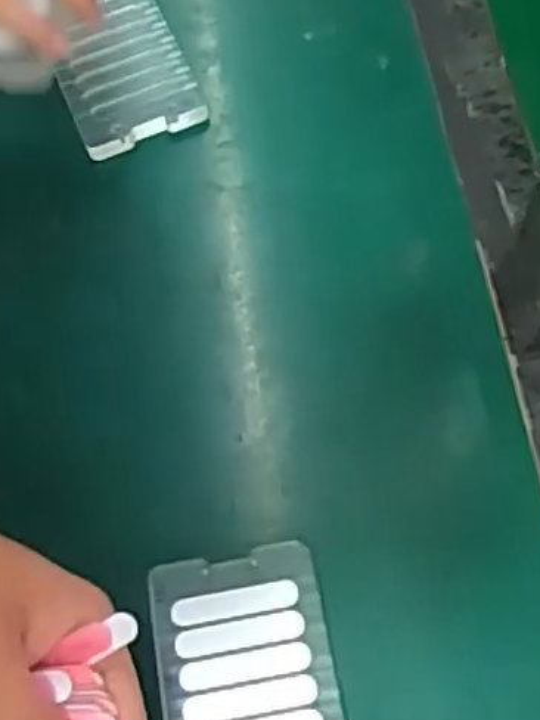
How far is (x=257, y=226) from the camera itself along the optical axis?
44.9 cm

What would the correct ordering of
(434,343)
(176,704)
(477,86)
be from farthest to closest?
1. (477,86)
2. (434,343)
3. (176,704)

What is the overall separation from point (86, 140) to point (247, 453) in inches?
7.35

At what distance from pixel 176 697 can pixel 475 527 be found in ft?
0.46

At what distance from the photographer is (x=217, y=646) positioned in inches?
14.57

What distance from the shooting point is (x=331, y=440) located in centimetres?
41.2

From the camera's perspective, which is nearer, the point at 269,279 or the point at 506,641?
the point at 506,641

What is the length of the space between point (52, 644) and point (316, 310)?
0.19 meters

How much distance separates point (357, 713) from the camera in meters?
0.37

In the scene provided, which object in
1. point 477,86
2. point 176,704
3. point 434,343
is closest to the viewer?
point 176,704

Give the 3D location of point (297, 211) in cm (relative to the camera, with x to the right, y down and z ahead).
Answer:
(1.4, -7.5, 44.9)

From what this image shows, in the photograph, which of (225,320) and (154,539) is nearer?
(154,539)

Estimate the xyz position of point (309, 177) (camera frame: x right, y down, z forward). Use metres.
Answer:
(0.020, -0.094, 0.456)

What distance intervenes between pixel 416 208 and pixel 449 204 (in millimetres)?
16

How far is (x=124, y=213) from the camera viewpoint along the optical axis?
1.546 ft

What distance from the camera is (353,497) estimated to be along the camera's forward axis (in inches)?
15.72

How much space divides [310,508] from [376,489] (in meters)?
0.03

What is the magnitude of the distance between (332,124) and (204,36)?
0.10 meters

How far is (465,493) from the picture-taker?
397mm

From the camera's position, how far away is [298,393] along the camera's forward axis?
16.50 inches

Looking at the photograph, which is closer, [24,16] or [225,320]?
[24,16]

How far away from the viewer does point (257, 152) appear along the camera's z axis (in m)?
0.47

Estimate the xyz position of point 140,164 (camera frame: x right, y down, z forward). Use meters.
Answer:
(-0.070, -0.105, 0.475)
